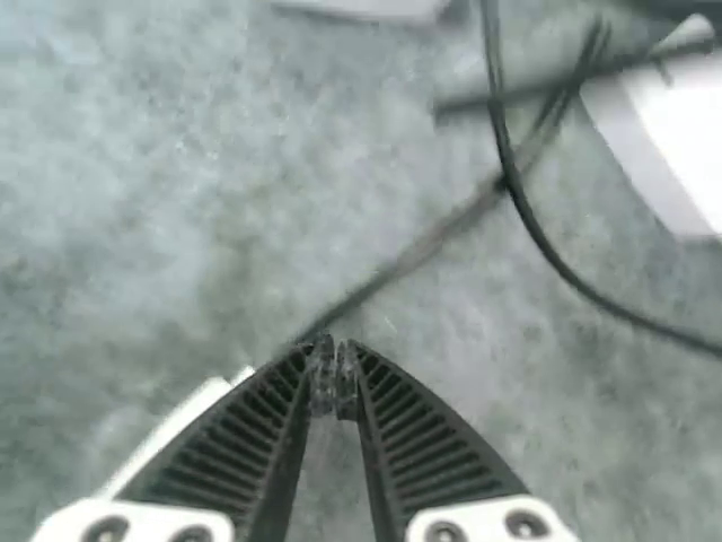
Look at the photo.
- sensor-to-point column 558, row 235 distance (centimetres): 14
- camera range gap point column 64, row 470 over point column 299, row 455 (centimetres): 2
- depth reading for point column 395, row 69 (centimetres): 13
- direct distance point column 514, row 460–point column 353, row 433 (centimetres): 4
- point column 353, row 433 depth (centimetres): 13
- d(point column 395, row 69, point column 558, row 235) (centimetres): 6
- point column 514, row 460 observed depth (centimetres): 14
